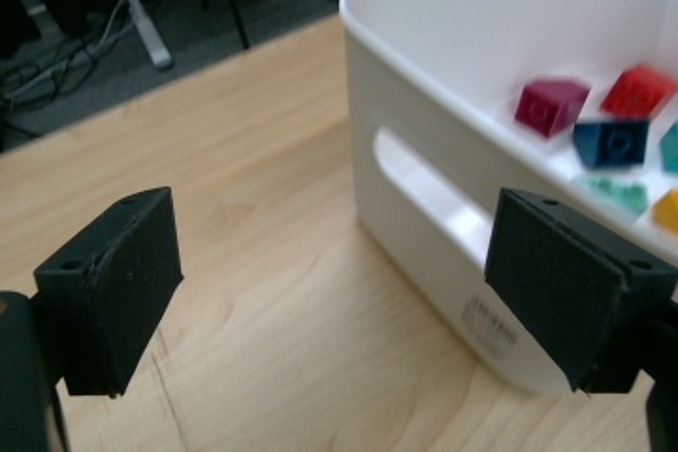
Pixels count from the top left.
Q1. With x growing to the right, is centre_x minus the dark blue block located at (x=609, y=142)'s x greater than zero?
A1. no

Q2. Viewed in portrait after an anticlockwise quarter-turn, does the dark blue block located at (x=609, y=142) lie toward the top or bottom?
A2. top

